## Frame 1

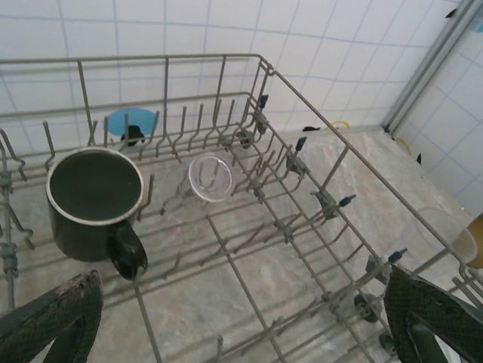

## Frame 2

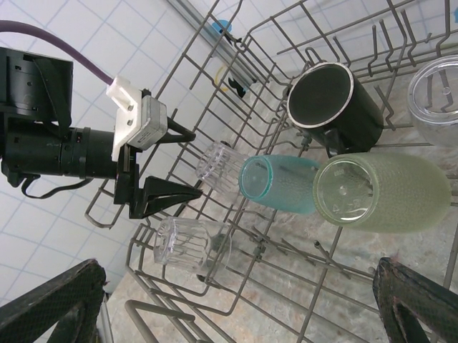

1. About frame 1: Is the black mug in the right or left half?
Left.
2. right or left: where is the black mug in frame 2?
Right.
